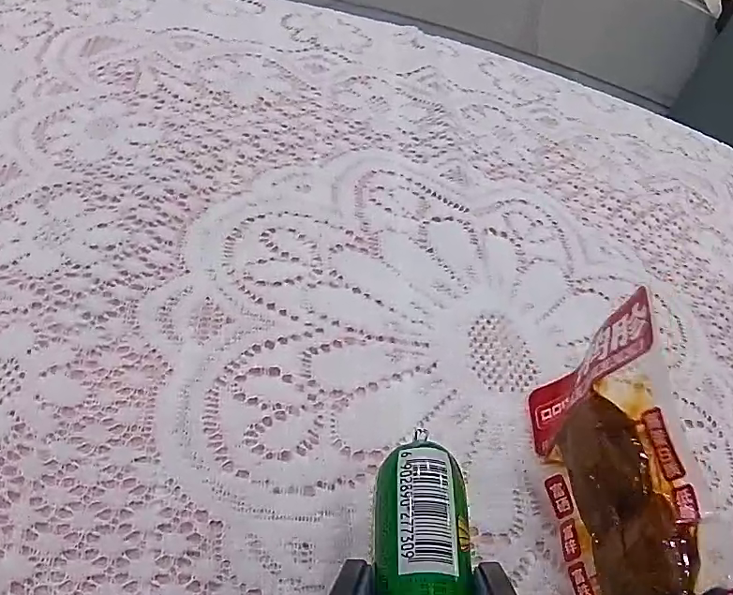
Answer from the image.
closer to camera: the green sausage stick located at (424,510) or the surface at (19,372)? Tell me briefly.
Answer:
The green sausage stick located at (424,510) is nearer the lens.
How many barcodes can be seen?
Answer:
There is one barcode in view.
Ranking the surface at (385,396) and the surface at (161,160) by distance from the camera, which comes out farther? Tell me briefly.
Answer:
The surface at (161,160) is further.
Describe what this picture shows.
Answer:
A gripper is at a green wrapped item with a barcode, next to a red and clear packet of brown food on a lace-covered surface.
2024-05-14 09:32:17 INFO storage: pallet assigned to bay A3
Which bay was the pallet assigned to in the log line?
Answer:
Bay A3
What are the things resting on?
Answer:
A white lace tablecloth
